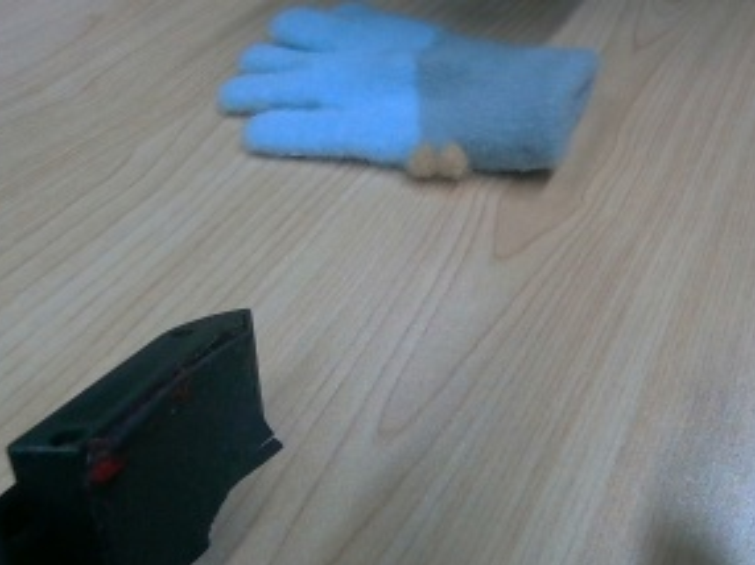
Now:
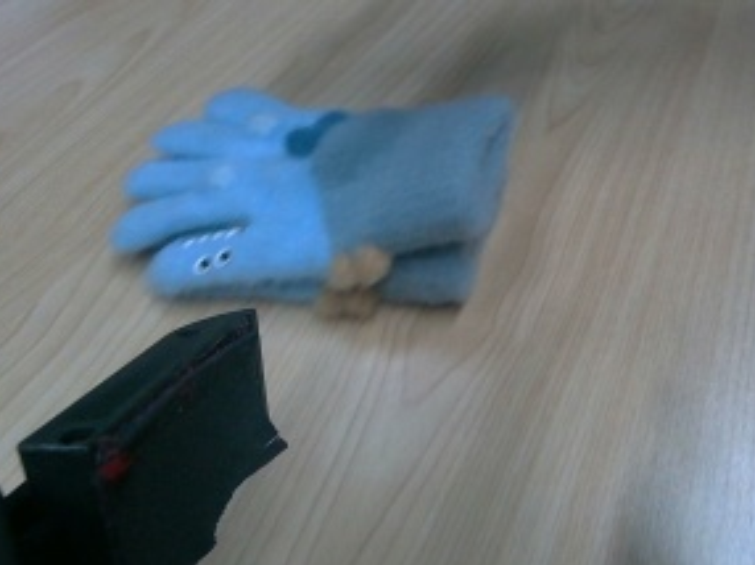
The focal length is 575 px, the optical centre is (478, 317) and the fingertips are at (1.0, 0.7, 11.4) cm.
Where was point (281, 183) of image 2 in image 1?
[383, 78]
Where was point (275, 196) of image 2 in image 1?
[376, 89]
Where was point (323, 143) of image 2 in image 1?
[430, 56]
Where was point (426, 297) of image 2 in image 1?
[518, 165]
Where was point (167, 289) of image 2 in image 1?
[262, 149]
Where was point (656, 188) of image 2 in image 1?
[739, 105]
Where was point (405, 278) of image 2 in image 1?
[496, 156]
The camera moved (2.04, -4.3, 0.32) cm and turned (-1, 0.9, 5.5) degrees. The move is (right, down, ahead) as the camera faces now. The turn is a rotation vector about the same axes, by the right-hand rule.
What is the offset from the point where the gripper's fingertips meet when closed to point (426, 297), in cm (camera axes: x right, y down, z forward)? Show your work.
Match in image 1: (518, 165)
Lens distortion: small
With the camera's turn undone = (518, 165) rotated by (1, -0.9, -5.5) degrees = (494, 152)
Disparity in y = 152 - 297 = -145 px
Pixels from centre = 152 - 317 = -165 px
Depth = (focal length * move down - pixels from centre * move ahead) / disparity = (575 * (-4.3) - (-165) * 0.32) / (-145) = (-2472.5 - (-52.8)) / (-145) = -2419.7 / (-145) = 16.7 cm
Right of the camera = (x - centre x) * depth / focal length = (426 - 478) * 16.7 / 575 = -1.5 cm
Down from the camera = (y - centre y) * depth / focal length = (297 - 317) * 16.7 / 575 = -0.6 cm
From the fingertips = (right, down, depth) - fingertips = (-1.5, -0.6, 16.7) - (1.0, 0.7, 11.4) = (-2.5, -1.3, 5.3) cm
Between the fingers? no
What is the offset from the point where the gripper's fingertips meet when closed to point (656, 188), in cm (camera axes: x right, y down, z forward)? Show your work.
Match in image 1: (739, 105)
Lens distortion: small
With the camera's turn undone = (739, 105) rotated by (1, -0.9, -5.5) degrees = (708, 71)
Disparity in y = 71 - 188 = -117 px
Pixels from centre = 71 - 317 = -246 px
Depth = (focal length * move down - pixels from centre * move ahead) / disparity = (575 * (-4.3) - (-246) * 0.32) / (-117) = (-2472.5 - (-78.72)) / (-117) = -2393.78 / (-117) = 20.5 cm
Right of the camera = (x - centre x) * depth / focal length = (656 - 478) * 20.5 / 575 = 6.3 cm
Down from the camera = (y - centre y) * depth / focal length = (188 - 317) * 20.5 / 575 = -4.6 cm
From the fingertips = (right, down, depth) - fingertips = (6.3, -4.6, 20.5) - (1.0, 0.7, 11.4) = (5.3, -5.3, 9.1) cm
Between the fingers? no
